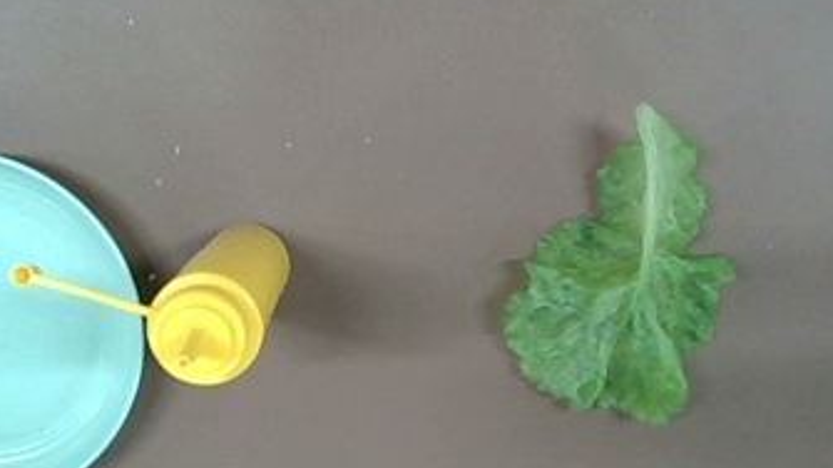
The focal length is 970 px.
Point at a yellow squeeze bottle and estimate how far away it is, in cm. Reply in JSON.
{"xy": [210, 319], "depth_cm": 38.3}
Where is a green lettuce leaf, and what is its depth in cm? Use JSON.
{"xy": [607, 319], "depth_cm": 51.7}
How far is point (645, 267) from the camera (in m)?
0.509
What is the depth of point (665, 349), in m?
0.519
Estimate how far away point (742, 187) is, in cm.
52.6
